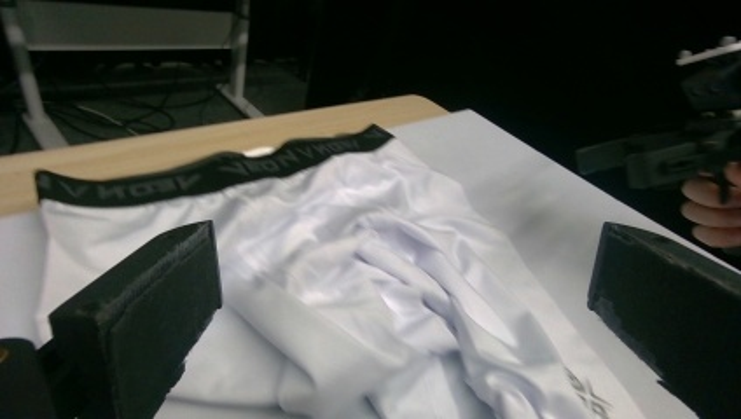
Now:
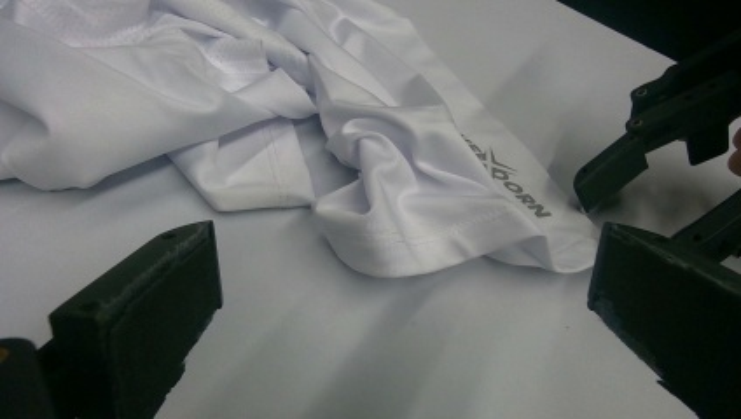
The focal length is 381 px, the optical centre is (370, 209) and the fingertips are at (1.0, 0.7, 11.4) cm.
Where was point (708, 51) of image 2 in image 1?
out of view
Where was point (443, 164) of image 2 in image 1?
[561, 416]
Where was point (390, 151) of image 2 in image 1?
[524, 405]
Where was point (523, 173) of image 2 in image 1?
[619, 410]
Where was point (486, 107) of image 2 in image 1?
[578, 331]
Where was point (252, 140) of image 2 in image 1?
[413, 373]
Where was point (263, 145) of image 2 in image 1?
[419, 376]
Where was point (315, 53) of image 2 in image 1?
[457, 298]
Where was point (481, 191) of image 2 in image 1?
out of view
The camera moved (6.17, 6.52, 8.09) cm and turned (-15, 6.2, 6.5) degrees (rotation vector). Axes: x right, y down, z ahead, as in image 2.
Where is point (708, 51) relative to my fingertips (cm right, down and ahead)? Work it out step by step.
In image 1: out of view, so can't triangulate
Depth by eye ≈ 19.2 cm
Right of the camera ≈ 17.2 cm
Down from the camera ≈ -8.1 cm
Offset = (right, down, depth) - fingertips = (17.2, -8.1, 19.2) - (1.0, 0.7, 11.4) = (16.2, -8.8, 7.8) cm
Between the fingers? no
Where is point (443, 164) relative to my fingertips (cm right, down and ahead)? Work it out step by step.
In image 1: (561, 416)
Lens distortion: small
Without the rotation = (561, 416) rotated by (15, -6.2, -6.5) degrees = (512, 277)
Shift in y = 277 - 164 = 113 px
Pixels from centre = 277 - 209 = 68 px
Depth = (focal length * move down - pixels from centre * move ahead) / shift = (381 * 6.52 - 68 * 8.09) / 113 = (2484.12 - 550.12) / 113 = 1934 / 113 = 17.1 cm
Right of the camera = (x - centre x) * depth / focal length = (443 - 370) * 17.1 / 381 = 3.3 cm
Down from the camera = (y - centre y) * depth / focal length = (164 - 209) * 17.1 / 381 = -2.0 cm
Offset = (right, down, depth) - fingertips = (3.3, -2.0, 17.1) - (1.0, 0.7, 11.4) = (2.3, -2.7, 5.7) cm
Between the fingers? no
